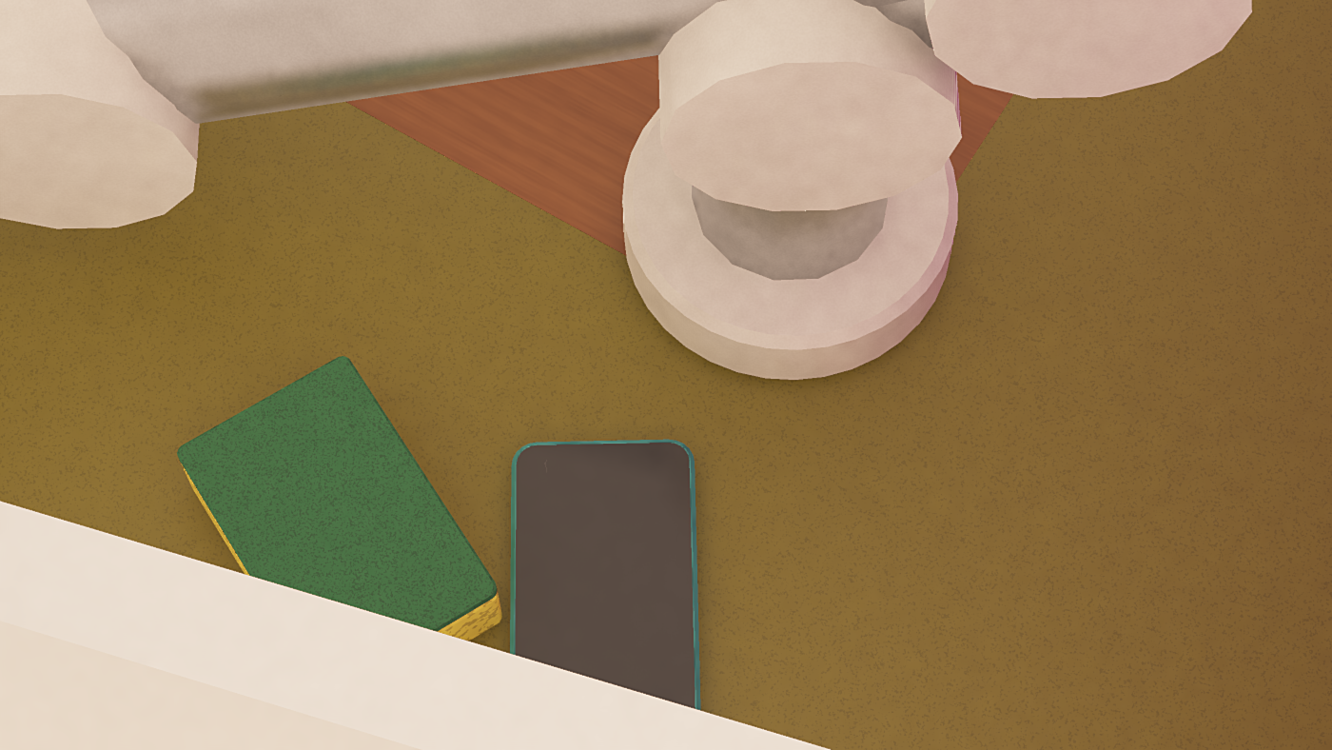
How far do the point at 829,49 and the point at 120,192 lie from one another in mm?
290

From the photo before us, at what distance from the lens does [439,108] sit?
104.8cm

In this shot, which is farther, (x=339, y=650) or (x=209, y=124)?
(x=209, y=124)

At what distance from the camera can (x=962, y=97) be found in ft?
3.44

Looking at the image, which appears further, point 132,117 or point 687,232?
point 687,232

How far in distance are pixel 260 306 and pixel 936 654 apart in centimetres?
29.8

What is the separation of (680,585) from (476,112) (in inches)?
8.85

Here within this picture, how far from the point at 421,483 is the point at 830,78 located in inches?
9.25

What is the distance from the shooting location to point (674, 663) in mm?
939

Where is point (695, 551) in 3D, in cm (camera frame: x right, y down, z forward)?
(1.1, 6.6, 95.9)

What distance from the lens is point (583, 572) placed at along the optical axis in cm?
95.4

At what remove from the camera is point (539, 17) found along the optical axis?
0.84 meters

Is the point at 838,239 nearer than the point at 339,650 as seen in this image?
No

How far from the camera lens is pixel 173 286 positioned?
39.97 inches

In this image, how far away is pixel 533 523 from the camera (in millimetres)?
963

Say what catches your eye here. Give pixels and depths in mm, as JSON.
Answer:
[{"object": "sponge", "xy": [339, 506], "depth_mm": 938}]

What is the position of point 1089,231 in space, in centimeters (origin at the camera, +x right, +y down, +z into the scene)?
(16.9, -5.7, 102.1)

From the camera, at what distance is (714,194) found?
0.88 metres
